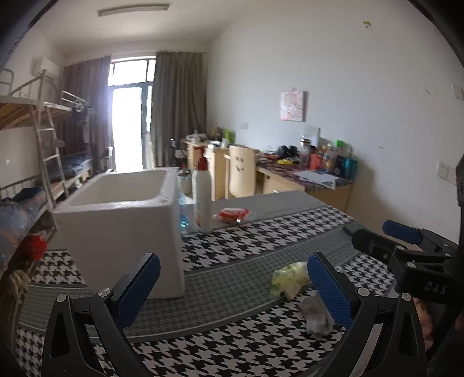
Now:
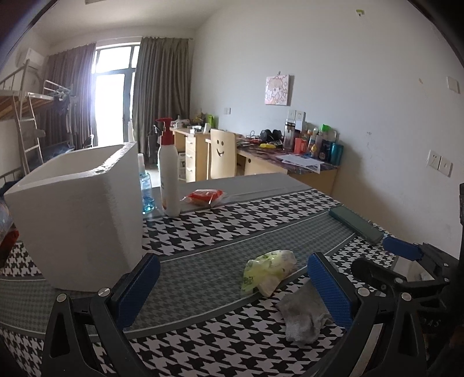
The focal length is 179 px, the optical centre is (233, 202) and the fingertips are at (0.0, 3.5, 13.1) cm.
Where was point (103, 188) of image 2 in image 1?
[168, 216]
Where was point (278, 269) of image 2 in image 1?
[299, 277]
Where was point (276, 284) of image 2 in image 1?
[298, 289]
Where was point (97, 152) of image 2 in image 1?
[140, 176]
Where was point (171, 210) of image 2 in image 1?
[205, 228]
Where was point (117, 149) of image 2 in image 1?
[162, 176]
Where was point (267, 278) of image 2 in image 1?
[291, 285]
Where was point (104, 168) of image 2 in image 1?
[167, 199]
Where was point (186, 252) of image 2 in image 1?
[222, 264]
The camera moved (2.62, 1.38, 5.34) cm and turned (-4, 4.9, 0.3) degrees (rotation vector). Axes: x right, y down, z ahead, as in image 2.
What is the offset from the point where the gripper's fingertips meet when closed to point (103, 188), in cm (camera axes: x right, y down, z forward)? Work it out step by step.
Match in image 1: (168, 216)
Lens distortion: too large to triangulate
Estimated depth ≈ 12.2 cm
Right of the camera ≈ -11.0 cm
Down from the camera ≈ -1.2 cm
Offset = (right, down, depth) - fingertips = (-11.0, -1.2, 12.2) - (0.0, 3.5, 13.1) = (-11.0, -4.7, -0.9) cm
Between the fingers? no
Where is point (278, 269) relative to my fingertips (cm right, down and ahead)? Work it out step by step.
Match in image 1: (299, 277)
Lens distortion: too large to triangulate
Estimated depth ≈ 22.2 cm
Right of the camera ≈ 6.0 cm
Down from the camera ≈ 8.9 cm
Offset = (right, down, depth) - fingertips = (6.0, 8.9, 22.2) - (0.0, 3.5, 13.1) = (6.0, 5.4, 9.1) cm
Between the fingers? no
